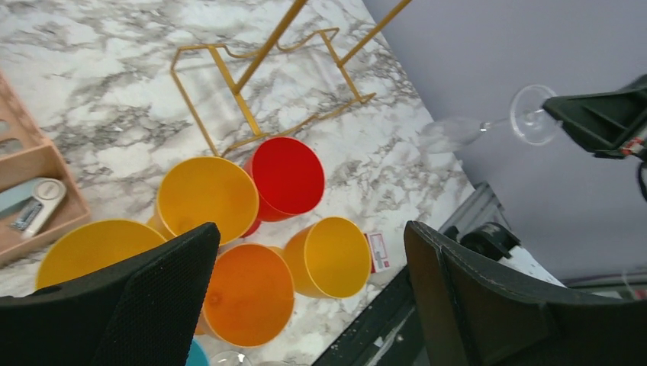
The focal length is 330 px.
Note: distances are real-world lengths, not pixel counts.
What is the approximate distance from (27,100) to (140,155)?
0.414ft

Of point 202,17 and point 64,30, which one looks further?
point 202,17

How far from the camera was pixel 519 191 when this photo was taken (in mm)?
806

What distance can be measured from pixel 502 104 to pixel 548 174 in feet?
0.625

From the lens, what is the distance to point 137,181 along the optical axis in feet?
1.336

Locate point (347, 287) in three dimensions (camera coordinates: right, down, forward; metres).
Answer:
(0.022, 0.107, 0.349)

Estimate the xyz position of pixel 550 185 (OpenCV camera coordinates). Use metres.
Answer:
(0.514, -0.003, 0.752)

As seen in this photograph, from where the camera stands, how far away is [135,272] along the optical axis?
8.6 centimetres

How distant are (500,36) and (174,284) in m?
0.798

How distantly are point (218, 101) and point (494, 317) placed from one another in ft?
1.654

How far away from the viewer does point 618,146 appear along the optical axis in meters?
0.343

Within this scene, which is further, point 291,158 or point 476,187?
point 476,187

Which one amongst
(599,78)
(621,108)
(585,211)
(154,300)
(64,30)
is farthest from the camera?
(585,211)

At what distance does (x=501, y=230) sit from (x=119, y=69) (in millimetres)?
638

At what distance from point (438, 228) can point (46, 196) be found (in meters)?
0.639

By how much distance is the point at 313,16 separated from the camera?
69.3cm

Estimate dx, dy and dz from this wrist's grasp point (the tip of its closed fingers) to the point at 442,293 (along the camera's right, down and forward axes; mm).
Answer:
(43, 15, -46)

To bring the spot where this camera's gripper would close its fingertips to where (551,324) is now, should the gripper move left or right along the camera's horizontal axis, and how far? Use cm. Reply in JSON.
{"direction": "right", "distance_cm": 4.4}

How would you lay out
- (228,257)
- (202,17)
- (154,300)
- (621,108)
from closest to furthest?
(154,300)
(228,257)
(621,108)
(202,17)

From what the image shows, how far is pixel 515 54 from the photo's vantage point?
27.01 inches

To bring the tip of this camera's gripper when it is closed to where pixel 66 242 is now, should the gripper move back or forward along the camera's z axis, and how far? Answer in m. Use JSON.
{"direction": "forward", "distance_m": 0.074}

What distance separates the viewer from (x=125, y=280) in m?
0.081

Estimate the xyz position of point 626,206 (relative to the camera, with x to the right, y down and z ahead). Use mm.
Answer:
(617, 40, 672)

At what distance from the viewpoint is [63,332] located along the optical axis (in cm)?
6.1

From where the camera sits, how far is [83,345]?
0.066 metres

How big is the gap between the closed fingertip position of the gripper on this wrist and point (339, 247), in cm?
23.8

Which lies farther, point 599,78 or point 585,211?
point 585,211
